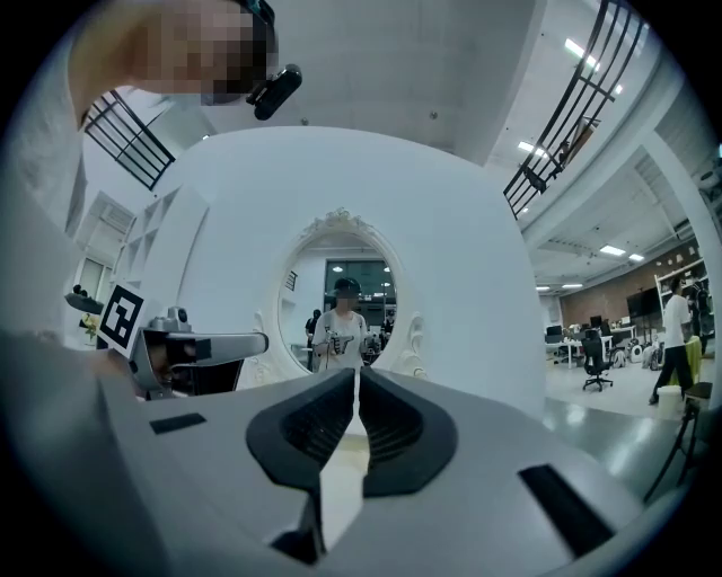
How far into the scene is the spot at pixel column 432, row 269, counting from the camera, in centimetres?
About 60.7 cm.

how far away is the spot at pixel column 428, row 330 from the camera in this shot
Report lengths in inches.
About 21.4 in.

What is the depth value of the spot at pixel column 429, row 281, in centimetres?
Around 59.4 cm.

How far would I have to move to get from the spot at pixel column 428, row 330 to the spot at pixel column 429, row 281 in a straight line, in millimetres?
Roughly 177 mm in a straight line.

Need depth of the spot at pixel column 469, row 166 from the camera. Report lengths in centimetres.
It's 80.9 cm away.

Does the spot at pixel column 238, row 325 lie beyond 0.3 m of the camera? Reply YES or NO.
YES.

